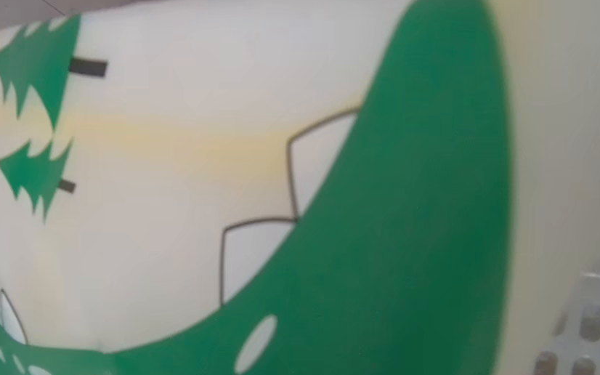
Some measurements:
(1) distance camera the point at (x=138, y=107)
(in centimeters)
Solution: It's 8.4cm away.
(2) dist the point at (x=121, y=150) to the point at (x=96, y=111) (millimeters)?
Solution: Approximately 10mm.
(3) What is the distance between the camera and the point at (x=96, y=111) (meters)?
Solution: Roughly 0.089m from the viewpoint.
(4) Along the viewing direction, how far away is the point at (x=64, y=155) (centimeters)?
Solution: 9.5cm or so.
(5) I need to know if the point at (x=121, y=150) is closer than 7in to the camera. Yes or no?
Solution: yes
